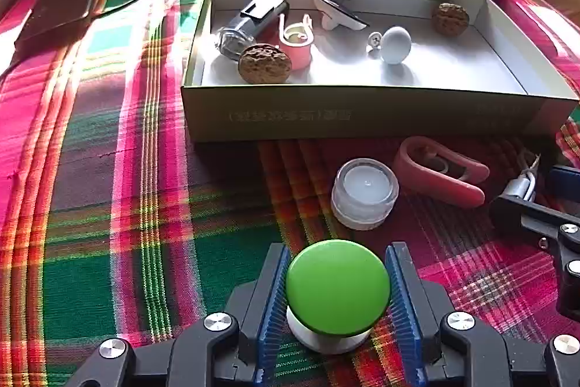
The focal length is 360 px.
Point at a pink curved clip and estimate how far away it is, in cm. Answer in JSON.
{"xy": [425, 167], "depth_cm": 17.3}
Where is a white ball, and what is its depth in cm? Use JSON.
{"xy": [396, 40], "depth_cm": 22.7}
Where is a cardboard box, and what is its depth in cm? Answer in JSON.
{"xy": [486, 80], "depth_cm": 25.3}
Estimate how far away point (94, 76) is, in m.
0.20
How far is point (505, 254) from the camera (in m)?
0.16
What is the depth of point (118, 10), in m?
0.25
